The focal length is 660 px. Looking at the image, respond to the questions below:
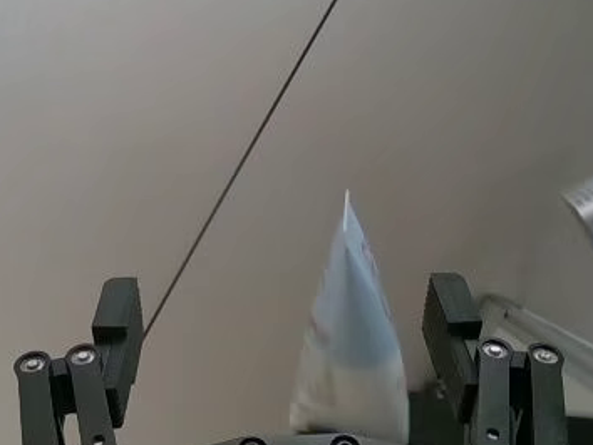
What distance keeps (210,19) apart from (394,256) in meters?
0.335

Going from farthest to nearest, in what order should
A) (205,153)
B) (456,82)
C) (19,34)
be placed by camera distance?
(456,82), (205,153), (19,34)

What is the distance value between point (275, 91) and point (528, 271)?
1.520 ft

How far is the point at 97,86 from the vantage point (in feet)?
1.553

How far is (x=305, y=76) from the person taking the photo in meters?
0.558

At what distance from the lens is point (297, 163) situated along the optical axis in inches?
23.45

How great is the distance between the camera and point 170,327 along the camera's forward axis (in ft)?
2.009

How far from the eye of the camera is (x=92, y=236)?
526mm

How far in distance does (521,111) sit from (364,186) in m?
0.196

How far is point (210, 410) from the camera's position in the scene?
695 millimetres

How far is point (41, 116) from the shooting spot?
0.462m

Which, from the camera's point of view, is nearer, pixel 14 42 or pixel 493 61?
pixel 14 42

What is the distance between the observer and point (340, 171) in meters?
0.625

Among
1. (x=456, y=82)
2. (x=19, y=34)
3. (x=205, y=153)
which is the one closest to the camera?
(x=19, y=34)

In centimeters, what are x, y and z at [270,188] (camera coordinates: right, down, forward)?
(-2.4, -3.1, 59.3)

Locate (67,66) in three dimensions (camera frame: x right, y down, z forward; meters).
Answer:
(-0.162, -0.111, 0.456)

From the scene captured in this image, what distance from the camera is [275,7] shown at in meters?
0.519

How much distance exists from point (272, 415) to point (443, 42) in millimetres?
439

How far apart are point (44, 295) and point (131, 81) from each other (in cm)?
19.0

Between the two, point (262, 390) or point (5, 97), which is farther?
point (262, 390)

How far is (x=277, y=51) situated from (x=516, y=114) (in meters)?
0.296

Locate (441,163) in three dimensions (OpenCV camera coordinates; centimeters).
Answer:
(14.7, -6.1, 68.1)

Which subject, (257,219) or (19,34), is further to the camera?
(257,219)
